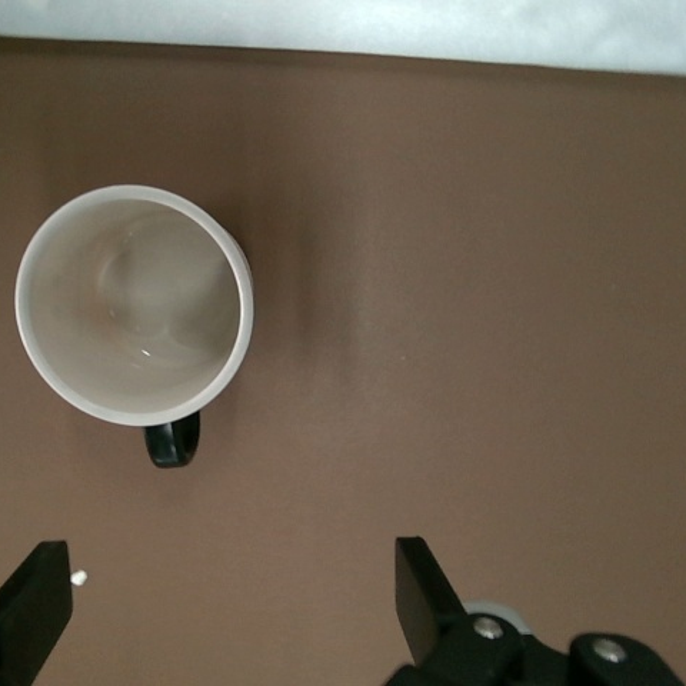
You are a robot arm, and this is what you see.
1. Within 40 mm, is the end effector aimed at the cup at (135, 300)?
nope
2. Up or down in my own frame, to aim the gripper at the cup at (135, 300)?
Move the gripper up.
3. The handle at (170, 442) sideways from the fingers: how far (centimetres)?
Maybe 3.3 cm left.
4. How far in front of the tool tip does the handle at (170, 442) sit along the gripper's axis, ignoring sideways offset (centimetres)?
Approx. 8.5 cm.
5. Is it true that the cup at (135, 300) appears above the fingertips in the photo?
Yep.
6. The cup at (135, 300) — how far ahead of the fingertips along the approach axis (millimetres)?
149 mm or so.
